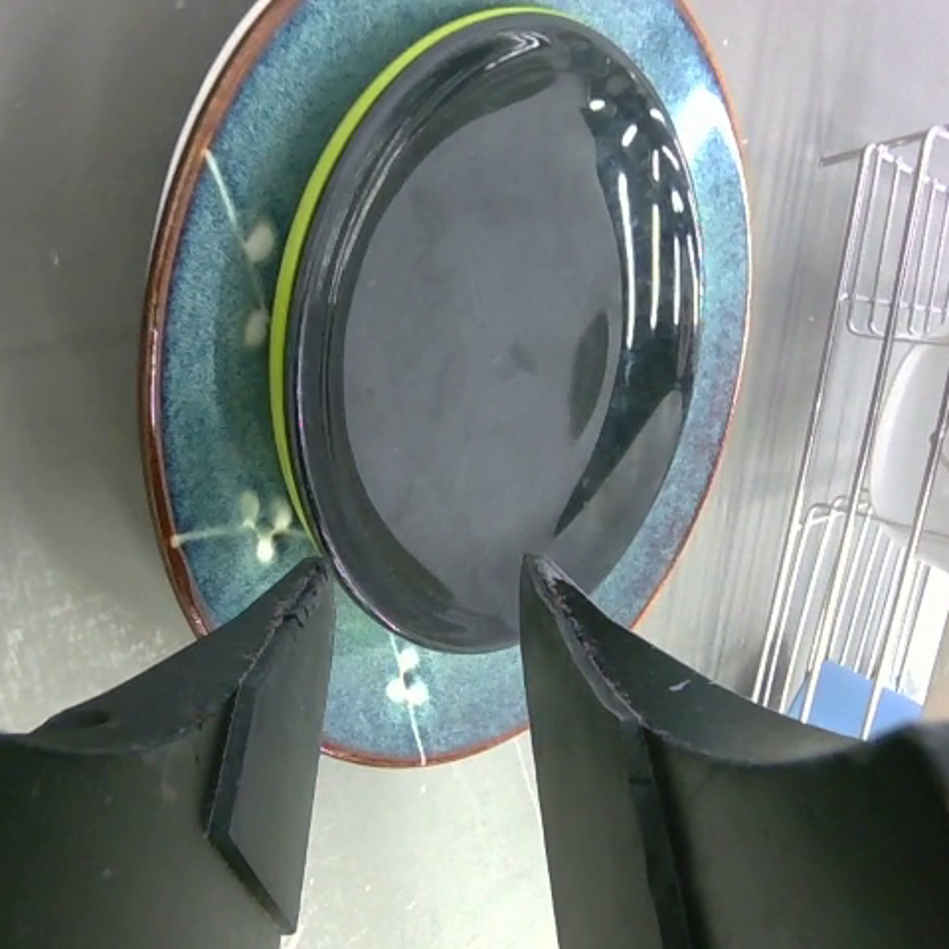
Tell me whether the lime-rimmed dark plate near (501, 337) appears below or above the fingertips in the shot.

The lime-rimmed dark plate near (501, 337) appears above the fingertips in the shot.

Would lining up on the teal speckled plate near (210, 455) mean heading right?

No.

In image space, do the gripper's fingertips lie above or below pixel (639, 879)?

The gripper's fingertips appear above pixel (639, 879) in the camera image.

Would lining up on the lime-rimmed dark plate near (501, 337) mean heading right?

Yes.

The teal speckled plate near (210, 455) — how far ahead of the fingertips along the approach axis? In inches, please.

Something like 0.6 in.

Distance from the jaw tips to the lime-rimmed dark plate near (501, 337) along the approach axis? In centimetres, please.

Looks like 7.2 cm.

